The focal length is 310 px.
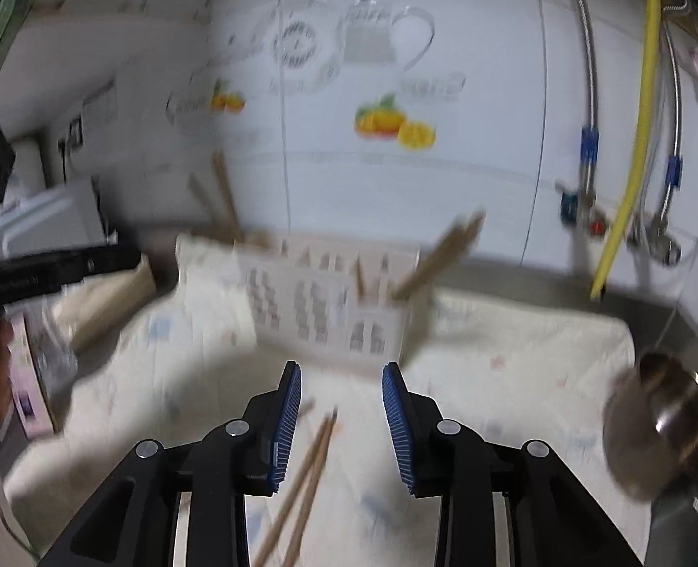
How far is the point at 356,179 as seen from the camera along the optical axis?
382mm

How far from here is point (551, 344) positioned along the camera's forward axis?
13.55 inches

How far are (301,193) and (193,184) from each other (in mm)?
212

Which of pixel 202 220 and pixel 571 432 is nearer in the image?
pixel 571 432

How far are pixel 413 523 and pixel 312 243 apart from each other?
307 mm

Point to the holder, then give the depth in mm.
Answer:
(330,300), 299 mm

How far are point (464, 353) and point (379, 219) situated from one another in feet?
0.684

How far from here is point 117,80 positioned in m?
0.382

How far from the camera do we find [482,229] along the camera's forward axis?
1.181 ft

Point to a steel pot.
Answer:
(663, 424)

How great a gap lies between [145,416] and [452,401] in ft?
1.162

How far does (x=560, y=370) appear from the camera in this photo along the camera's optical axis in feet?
1.075

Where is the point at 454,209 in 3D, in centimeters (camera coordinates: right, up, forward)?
(13.3, 9.3, 36.1)

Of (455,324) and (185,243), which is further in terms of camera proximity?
(185,243)

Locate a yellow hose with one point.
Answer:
(639, 155)

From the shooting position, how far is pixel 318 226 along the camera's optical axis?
43.1 cm

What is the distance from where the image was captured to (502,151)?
12.04 inches

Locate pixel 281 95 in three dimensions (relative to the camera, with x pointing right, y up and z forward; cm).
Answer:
(-8.8, 25.3, 34.8)

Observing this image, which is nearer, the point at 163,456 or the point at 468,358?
the point at 163,456

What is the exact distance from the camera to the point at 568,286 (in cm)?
32.8
